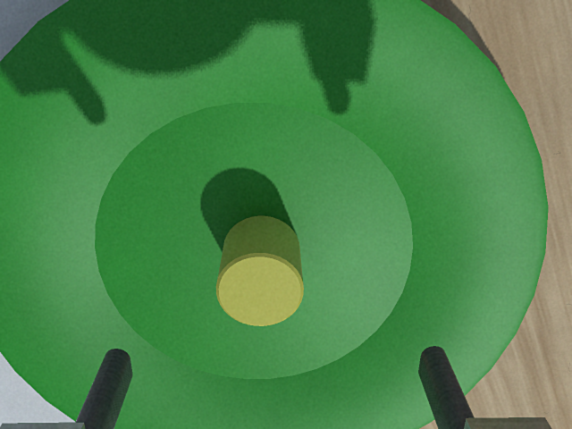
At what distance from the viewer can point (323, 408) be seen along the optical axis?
245 millimetres

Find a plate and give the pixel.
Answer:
[292, 143]

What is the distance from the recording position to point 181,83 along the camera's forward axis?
180 mm

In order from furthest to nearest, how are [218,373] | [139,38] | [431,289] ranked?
[218,373], [431,289], [139,38]

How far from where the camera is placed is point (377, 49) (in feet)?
0.562

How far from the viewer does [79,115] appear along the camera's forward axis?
7.12 inches

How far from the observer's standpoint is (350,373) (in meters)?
0.240

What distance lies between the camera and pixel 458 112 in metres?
0.181

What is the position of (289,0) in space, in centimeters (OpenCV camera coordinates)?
(0.1, -6.8, 16.3)

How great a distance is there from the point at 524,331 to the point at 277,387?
0.393 feet

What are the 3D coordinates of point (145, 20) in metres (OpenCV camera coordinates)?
(-0.045, -0.063, 0.165)

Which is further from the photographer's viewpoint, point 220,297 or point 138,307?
point 138,307

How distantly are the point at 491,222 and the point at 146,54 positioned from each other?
0.468 ft

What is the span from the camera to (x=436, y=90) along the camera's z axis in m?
0.177

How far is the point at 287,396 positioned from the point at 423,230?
0.342 ft

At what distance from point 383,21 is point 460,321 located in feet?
0.427

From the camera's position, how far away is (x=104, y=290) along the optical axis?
0.221 meters

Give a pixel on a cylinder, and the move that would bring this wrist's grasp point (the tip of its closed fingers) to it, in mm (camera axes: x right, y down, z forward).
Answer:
[260,272], offset (-6, -20, 44)

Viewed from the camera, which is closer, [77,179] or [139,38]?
[139,38]
